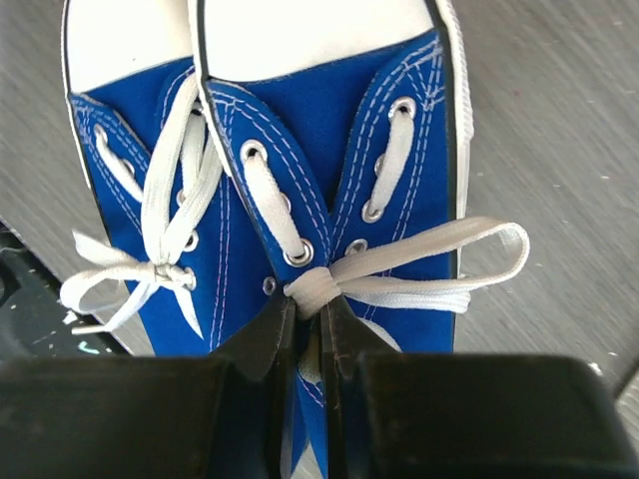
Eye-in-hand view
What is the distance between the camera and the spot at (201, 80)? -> 12.0cm, roughly.
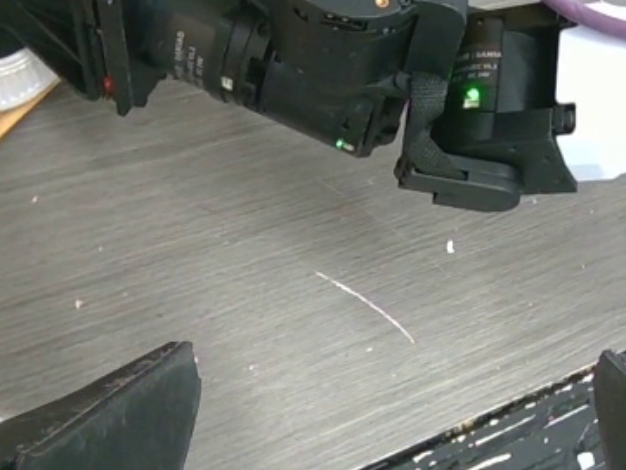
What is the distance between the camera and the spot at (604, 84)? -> 25.7cm, roughly.
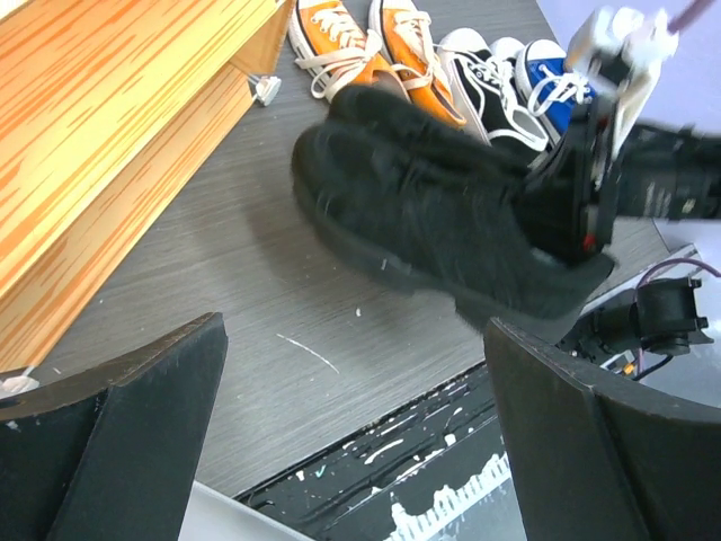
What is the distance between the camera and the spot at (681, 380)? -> 67.6cm, roughly.
